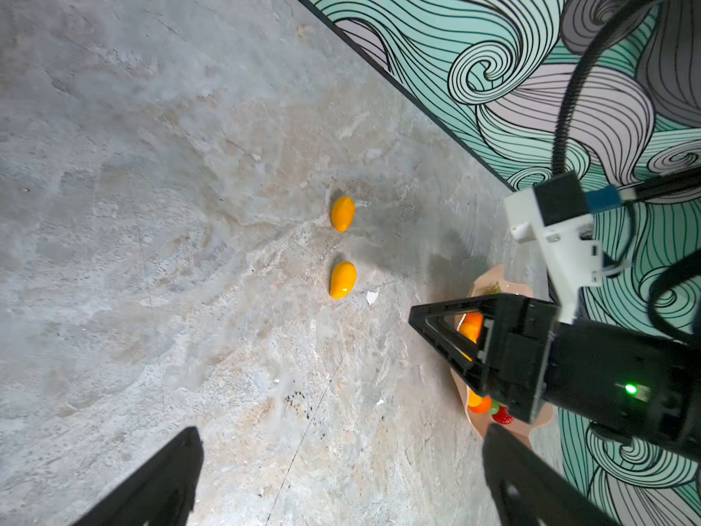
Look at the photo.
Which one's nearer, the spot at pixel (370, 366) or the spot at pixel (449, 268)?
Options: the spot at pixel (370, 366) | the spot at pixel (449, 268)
the spot at pixel (370, 366)
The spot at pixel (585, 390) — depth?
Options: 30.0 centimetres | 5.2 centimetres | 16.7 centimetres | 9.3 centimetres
16.7 centimetres
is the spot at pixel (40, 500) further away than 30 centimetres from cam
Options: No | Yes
No
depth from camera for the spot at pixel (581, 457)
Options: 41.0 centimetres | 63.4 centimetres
63.4 centimetres
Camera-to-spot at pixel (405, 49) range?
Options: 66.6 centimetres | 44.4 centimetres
44.4 centimetres
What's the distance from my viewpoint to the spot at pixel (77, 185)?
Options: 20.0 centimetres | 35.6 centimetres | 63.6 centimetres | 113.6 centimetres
20.0 centimetres
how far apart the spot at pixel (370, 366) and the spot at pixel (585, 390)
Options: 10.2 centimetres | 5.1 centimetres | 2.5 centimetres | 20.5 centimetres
20.5 centimetres
